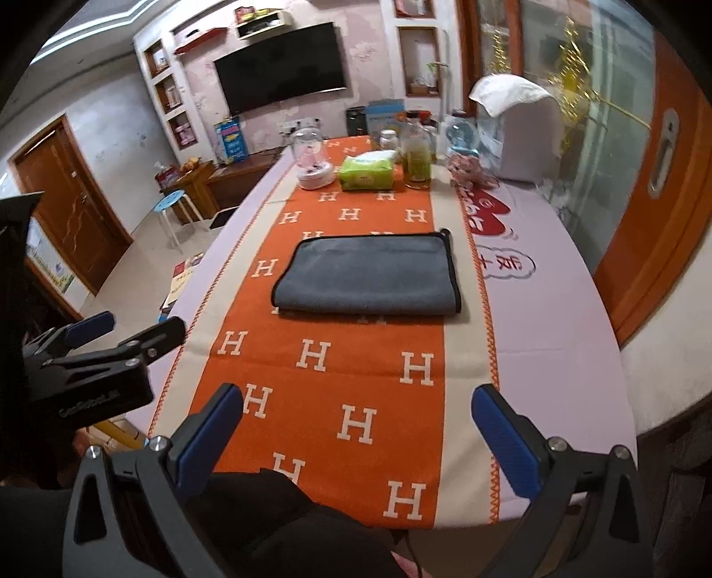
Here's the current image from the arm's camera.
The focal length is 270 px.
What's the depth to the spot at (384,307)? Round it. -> I'd say 0.40m.
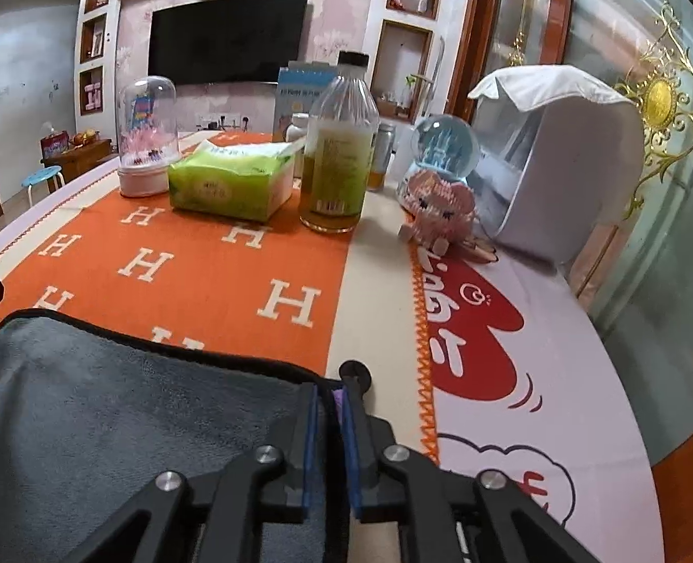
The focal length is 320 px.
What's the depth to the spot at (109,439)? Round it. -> I'd say 0.12m.
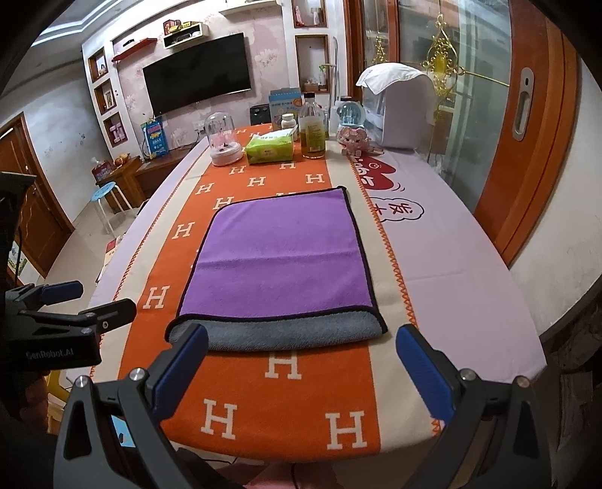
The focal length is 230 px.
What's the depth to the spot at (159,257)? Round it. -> I'd say 0.41m.
